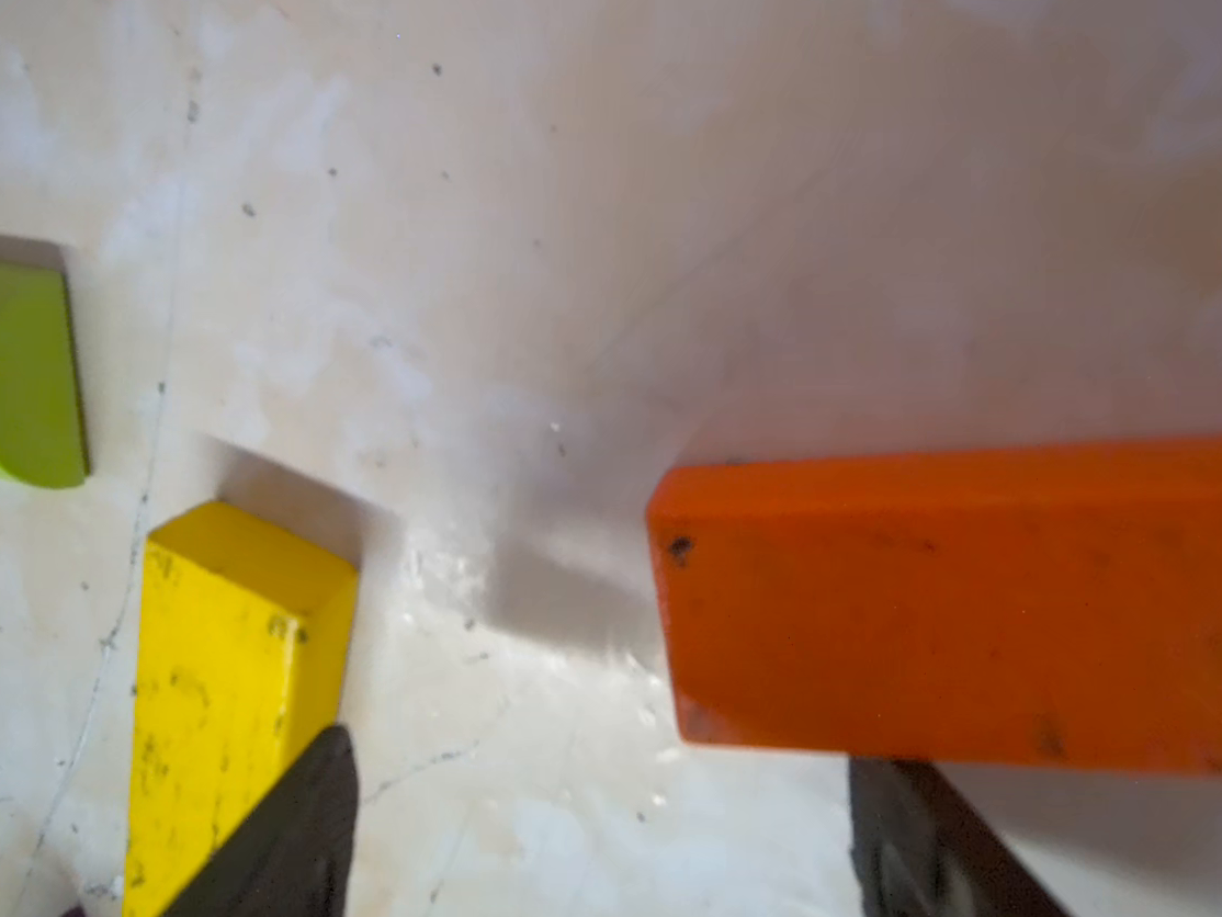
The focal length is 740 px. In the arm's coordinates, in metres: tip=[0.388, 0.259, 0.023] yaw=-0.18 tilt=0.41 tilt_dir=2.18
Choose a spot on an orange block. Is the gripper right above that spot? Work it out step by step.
Orange block: at (1129, 612)
Where the gripper would land: (617, 715)
Gap right in the picture: about 0.056 m
Gap up in the picture: about 0.031 m
Picture right, in the arm's axes = (cos(yaw), sin(yaw)) = (cos(-0.18), sin(-0.18)) = (0.984, -0.179)
Picture up, in the arm's axes = (-sin(yaw), cos(yaw)) = (0.179, 0.984)
Move = gap right * picture right + gap up * picture up = 0.056 * (0.984, -0.179) + 0.031 * (0.179, 0.984) = (0.061, 0.020) m
New position = tip + move = (0.388, 0.259) + (0.061, 0.020) = (0.449, 0.279) m
Distance to move = sqrt(0.061^2 + 0.020^2) = 0.064 m
Lined up (within 0.02 m)? 0.064 >= 0.02, so no
